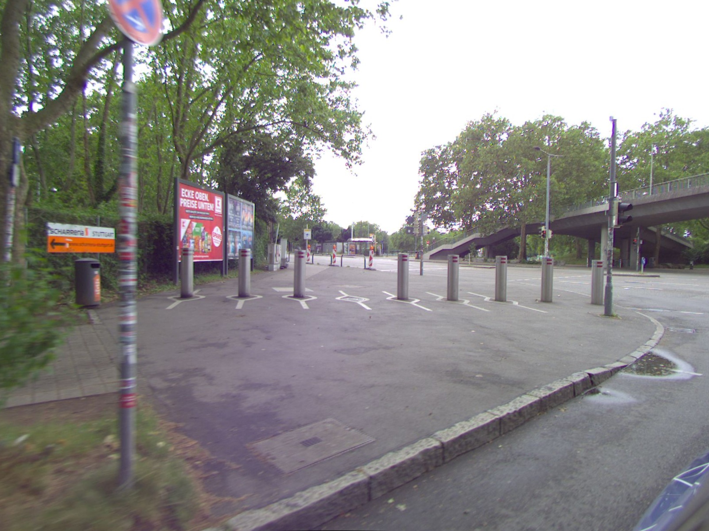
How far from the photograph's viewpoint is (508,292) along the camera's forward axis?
15.1 meters

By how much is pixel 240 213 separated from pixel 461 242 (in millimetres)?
40817

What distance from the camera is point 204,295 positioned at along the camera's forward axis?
38.0 feet

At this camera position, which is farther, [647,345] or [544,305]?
[544,305]

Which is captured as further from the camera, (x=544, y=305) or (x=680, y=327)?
(x=544, y=305)

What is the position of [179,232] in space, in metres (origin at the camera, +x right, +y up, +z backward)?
(-5.90, 1.05, -14.49)

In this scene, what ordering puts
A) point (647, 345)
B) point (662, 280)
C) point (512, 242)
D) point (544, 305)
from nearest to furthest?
point (647, 345) < point (544, 305) < point (662, 280) < point (512, 242)

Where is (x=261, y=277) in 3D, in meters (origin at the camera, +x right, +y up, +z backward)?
(-3.99, -0.47, -18.54)

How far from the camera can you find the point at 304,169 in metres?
26.9

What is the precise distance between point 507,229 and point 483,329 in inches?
1911

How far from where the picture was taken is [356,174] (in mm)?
22989

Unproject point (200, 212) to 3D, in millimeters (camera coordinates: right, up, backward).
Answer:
(-5725, 1880, -15990)

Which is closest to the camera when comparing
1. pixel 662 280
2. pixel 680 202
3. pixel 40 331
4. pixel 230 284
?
pixel 40 331

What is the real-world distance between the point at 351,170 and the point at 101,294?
14.3 meters

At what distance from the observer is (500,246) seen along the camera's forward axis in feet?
195

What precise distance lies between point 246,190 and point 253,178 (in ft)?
6.94

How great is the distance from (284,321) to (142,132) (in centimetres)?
611

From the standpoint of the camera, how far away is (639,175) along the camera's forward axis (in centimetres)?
4561

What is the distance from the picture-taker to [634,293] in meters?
16.7

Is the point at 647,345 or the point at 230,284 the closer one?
the point at 647,345

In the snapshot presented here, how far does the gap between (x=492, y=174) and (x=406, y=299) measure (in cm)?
3998

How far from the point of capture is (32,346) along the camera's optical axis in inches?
232

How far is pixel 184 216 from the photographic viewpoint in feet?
48.8
